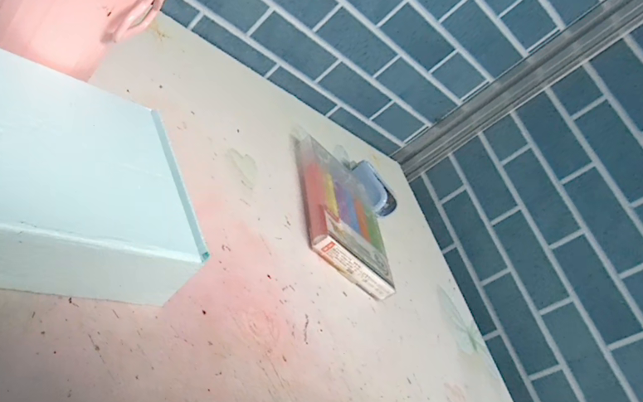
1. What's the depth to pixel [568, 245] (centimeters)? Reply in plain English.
Looking through the camera, pixel [568, 245] is about 83.6 cm away.
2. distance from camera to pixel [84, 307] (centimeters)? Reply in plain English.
The depth of pixel [84, 307] is 26.6 cm.
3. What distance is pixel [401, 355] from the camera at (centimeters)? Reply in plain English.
Pixel [401, 355] sits 55.4 cm from the camera.
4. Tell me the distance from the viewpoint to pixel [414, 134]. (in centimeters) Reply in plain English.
The camera is separated from pixel [414, 134] by 95.2 cm.
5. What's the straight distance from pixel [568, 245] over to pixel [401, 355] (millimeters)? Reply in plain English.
The segment joining pixel [568, 245] and pixel [401, 355] has a length of 360 mm.
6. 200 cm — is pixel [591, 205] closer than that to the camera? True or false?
true
